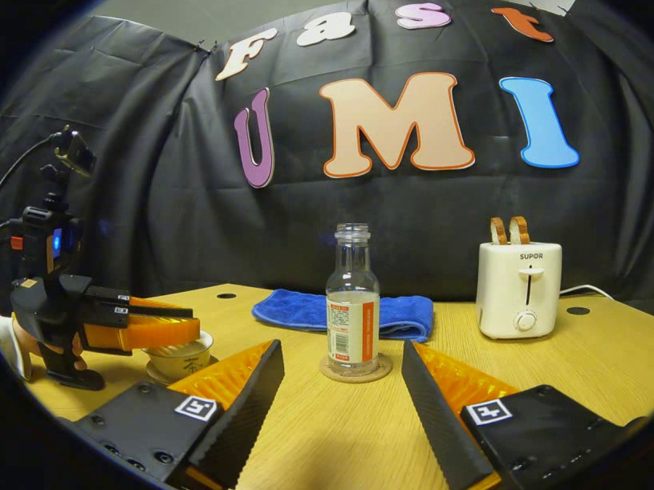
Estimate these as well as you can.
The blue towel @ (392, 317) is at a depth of thirty-nine centimetres.
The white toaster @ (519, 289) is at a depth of twenty-eight centimetres.
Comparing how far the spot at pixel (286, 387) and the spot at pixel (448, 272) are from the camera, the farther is the spot at pixel (448, 272).
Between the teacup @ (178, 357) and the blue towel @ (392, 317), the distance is thirty-two centimetres.
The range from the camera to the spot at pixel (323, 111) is sixty-one centimetres.
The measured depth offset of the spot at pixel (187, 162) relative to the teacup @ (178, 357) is sixty-three centimetres.
